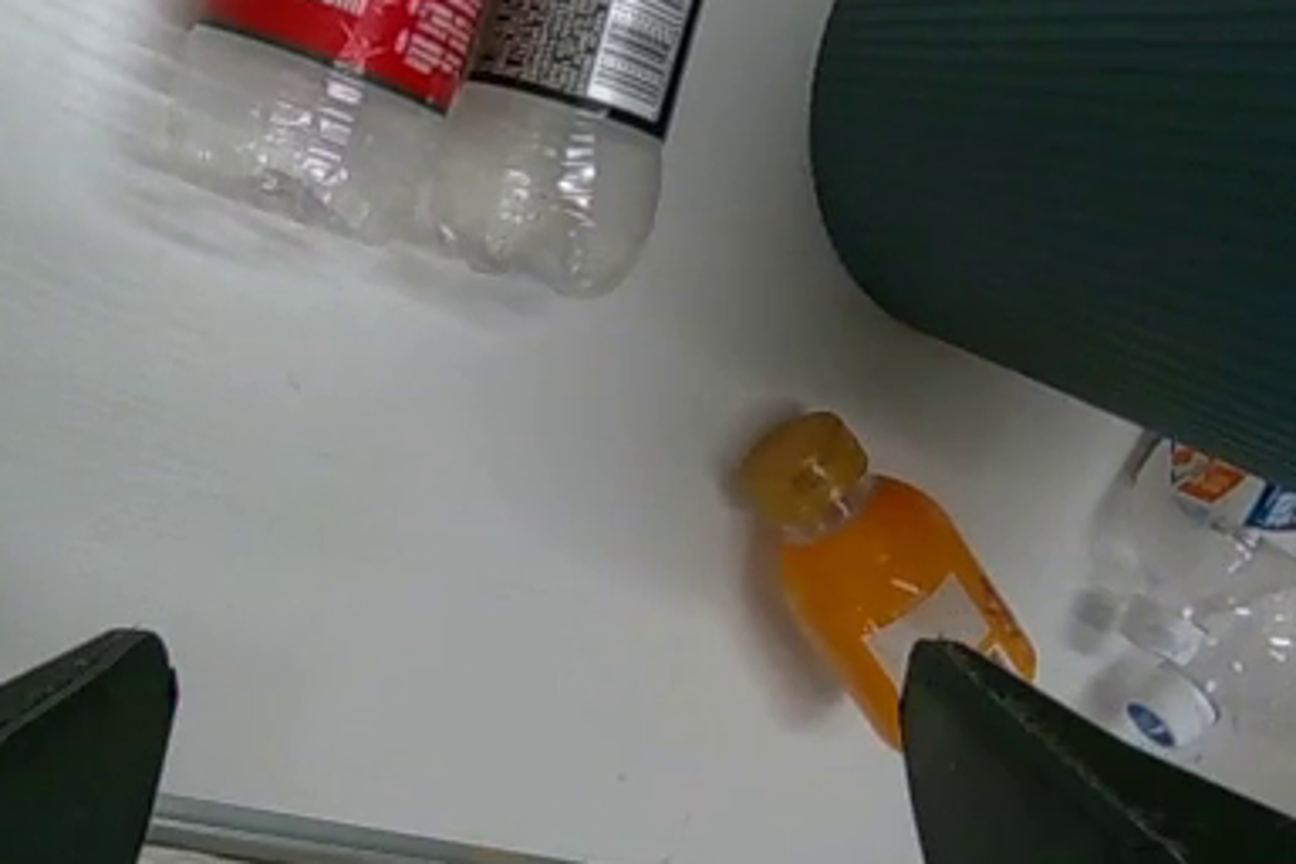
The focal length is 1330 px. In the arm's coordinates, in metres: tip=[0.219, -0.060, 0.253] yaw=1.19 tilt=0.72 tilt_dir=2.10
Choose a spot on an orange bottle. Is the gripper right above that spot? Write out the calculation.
Orange bottle: at (882, 578)
Going straight down, the gripper lands at: (125, 312)
Gap right in the picture ≈ 0.218 m
Gap up in the picture ≈ -0.097 m
Picture right, in the arm's axes = (cos(yaw), sin(yaw)) = (cos(1.19), sin(1.19)) = (0.372, 0.928)
Picture up, in the arm's axes = (-sin(yaw), cos(yaw)) = (-0.928, 0.372)
Move = gap right · picture right + gap up · picture up = 0.218 · (0.372, 0.928) + (-0.097) · (-0.928, 0.372) = (0.171, 0.166) m
Goal = tip + move = (0.219, -0.060) + (0.171, 0.166) = (0.390, 0.106) m
Length of the move = √(0.171² + 0.166²) = 0.238 m
Lined up (within 0.02 m)? 0.238 ≥ 0.02, so no
